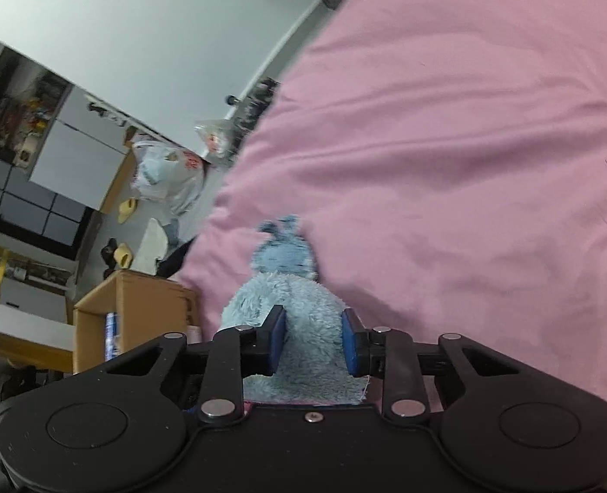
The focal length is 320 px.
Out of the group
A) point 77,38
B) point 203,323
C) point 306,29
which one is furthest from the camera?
point 306,29

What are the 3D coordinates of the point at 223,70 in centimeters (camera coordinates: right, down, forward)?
(-32.0, -69.1, 111.7)

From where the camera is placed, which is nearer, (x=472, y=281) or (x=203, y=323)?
(x=472, y=281)

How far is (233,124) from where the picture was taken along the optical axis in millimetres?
1108

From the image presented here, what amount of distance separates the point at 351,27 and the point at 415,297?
29.6 cm

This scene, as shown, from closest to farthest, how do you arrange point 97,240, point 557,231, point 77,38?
point 557,231 < point 77,38 < point 97,240

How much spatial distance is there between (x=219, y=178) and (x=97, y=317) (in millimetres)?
962

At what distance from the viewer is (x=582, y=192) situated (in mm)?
131

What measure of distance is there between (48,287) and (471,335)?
308.5 centimetres

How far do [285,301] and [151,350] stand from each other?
72 mm

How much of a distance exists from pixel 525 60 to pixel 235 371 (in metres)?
0.261

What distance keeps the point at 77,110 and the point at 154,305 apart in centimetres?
218.6

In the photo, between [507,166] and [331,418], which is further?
[507,166]

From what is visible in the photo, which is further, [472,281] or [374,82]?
[374,82]

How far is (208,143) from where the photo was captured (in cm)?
113.9

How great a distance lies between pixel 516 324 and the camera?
144 mm

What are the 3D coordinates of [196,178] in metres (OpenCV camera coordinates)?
(-0.442, -0.280, 1.269)

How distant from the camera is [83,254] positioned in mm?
2367

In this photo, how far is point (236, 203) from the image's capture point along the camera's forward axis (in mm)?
326

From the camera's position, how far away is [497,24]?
0.604ft

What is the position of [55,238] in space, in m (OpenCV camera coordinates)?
(-2.278, -0.048, 2.328)

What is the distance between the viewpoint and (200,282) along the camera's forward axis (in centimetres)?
33.9

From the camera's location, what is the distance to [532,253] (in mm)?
147
